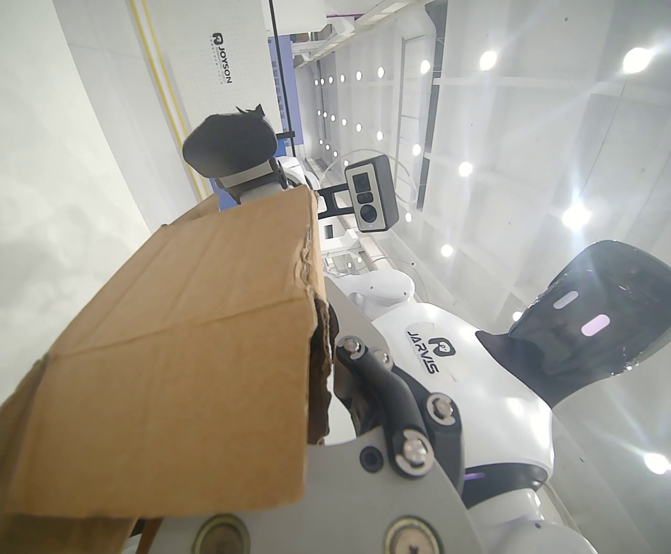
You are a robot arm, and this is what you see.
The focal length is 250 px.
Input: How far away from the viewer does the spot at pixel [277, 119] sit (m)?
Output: Its depth is about 2.47 meters.
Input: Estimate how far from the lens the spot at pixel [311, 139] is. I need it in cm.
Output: The camera is 693 centimeters from the spot at pixel [311, 139].
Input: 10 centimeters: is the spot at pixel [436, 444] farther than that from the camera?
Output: Nope
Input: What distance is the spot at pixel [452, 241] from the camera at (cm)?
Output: It's roughly 510 centimeters from the lens.
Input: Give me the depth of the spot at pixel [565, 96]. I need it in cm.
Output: Close to 278 centimeters.
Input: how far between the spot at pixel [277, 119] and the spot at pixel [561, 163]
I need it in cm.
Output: ~370 centimeters
